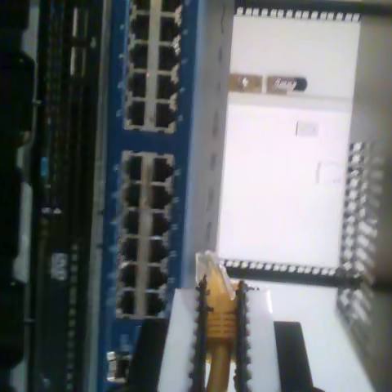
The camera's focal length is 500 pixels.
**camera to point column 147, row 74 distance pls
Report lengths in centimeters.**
~25.1 centimeters

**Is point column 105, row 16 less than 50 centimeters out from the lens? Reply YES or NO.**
YES

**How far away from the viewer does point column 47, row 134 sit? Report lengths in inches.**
~9.8 inches

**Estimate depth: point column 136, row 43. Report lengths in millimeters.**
~250 millimeters

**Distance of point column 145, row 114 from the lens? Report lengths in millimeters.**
~253 millimeters

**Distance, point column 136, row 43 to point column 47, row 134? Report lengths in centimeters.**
~6.3 centimeters

